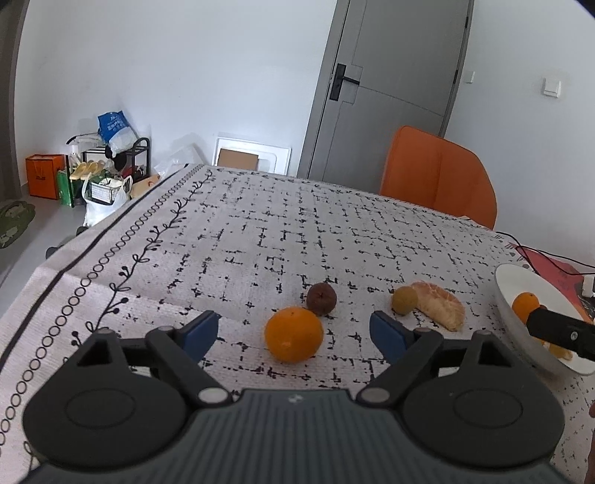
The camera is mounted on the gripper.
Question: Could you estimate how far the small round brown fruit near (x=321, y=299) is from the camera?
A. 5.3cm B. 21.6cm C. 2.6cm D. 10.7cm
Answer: B.

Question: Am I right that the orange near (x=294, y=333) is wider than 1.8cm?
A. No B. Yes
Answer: B.

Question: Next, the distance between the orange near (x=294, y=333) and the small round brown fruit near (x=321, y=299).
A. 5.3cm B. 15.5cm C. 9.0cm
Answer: A.

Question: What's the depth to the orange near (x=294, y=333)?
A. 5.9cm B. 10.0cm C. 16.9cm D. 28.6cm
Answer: C.

